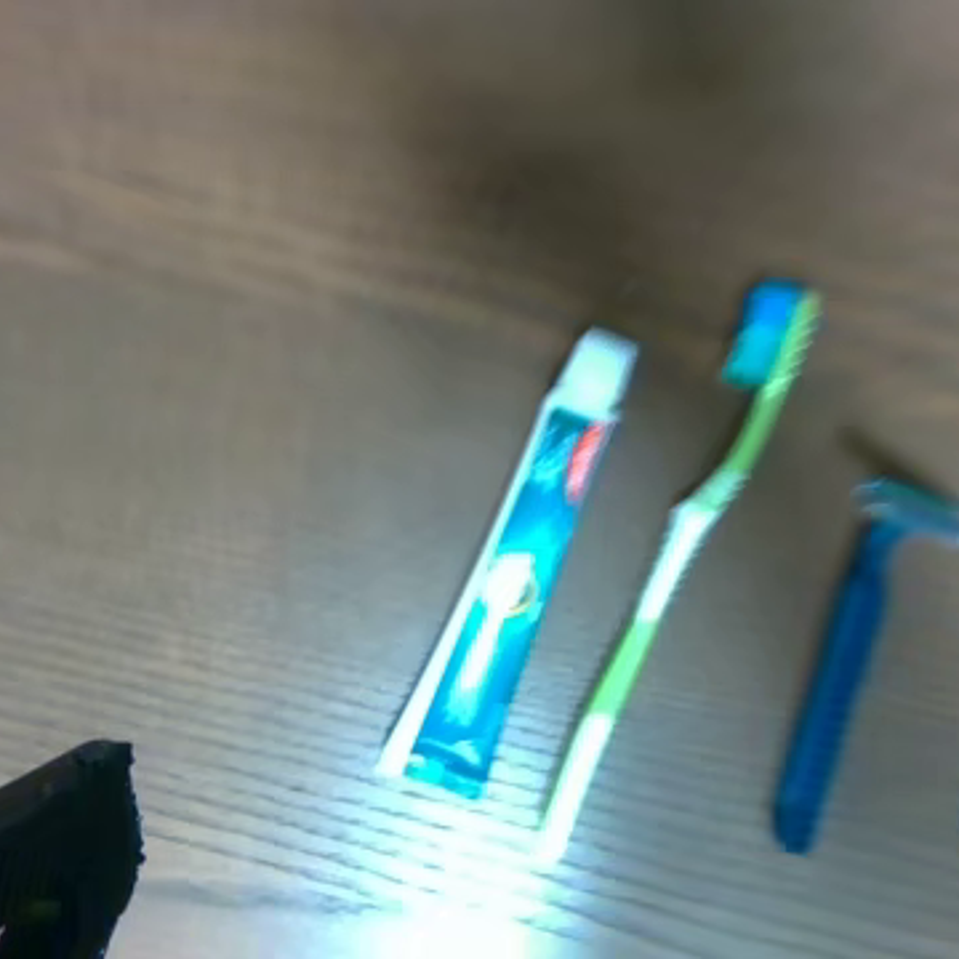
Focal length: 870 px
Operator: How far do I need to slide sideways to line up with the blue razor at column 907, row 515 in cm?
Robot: 11.5 right
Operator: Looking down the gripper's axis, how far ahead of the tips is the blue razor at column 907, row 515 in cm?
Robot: 16.3
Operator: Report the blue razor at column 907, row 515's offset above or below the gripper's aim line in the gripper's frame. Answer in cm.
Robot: 5.4 down
